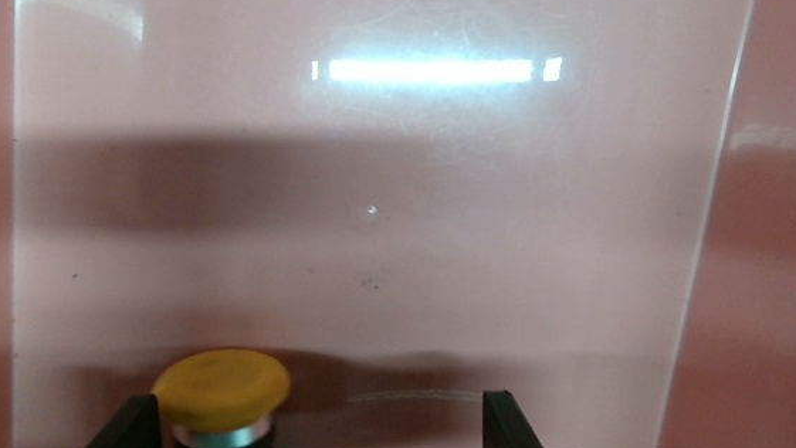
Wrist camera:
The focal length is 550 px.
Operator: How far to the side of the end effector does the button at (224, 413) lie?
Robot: From here, 24 millimeters to the left.
